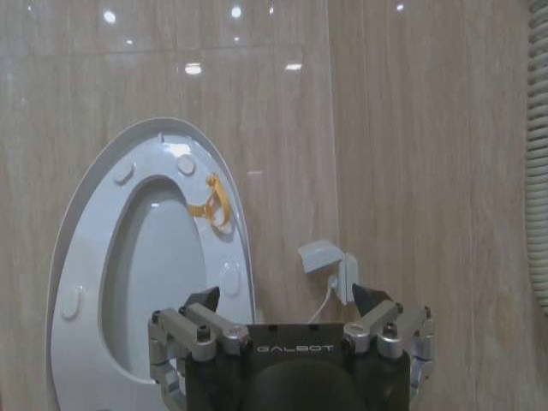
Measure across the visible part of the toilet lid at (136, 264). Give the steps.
Actual size ≈ 37.0 cm
Edges: (52, 264), (249, 264)
Size in pixels = 249 − 52 = 197 px
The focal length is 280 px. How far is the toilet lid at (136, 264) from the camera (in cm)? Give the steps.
Depth = focal length × actual size ÷ size in pixels = 280 × 37.0 ÷ 197 = 52.6 cm
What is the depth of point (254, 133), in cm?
87.0
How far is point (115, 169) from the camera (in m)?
0.58
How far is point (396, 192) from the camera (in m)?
0.55
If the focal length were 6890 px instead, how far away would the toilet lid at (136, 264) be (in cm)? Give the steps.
Depth = focal length × actual size ÷ size in pixels = 6890 × 37.0 ÷ 197 = 1294.1 cm
